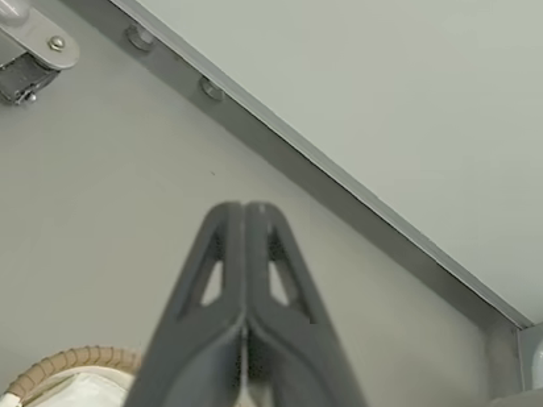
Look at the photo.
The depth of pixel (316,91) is 69.4 centimeters.
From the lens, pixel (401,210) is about 79.7 centimeters away.
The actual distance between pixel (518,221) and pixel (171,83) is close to 44.0 centimeters.
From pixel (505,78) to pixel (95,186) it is 41.5 centimeters.
